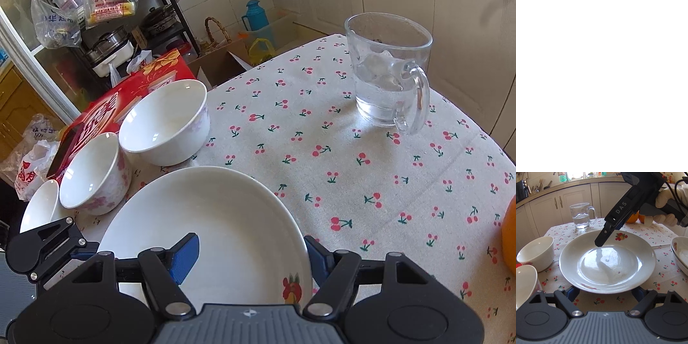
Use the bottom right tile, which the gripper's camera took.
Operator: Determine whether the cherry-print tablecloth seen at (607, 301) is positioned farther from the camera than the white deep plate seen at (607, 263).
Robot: No
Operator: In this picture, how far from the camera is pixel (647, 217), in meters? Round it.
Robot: Approx. 0.16 m
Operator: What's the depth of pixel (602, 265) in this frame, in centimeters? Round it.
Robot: Approx. 19 cm
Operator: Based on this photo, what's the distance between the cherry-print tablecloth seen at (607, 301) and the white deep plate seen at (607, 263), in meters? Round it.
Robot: Approx. 0.07 m
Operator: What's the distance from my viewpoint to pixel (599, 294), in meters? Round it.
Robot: Approx. 0.16 m
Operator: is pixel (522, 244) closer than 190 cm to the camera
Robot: Yes
